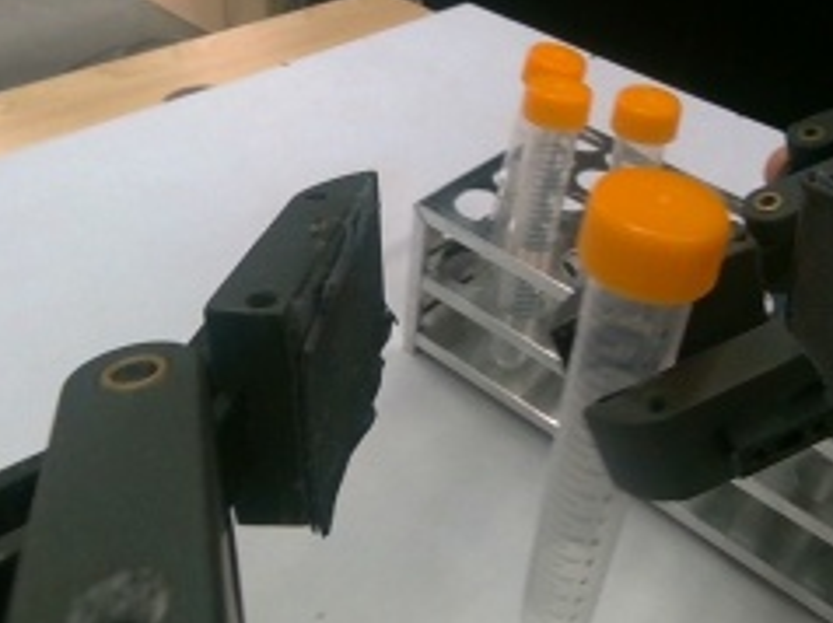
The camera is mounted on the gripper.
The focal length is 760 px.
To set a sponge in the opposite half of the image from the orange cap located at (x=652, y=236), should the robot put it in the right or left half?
Left.

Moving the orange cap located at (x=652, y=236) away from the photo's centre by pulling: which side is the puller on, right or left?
Right.

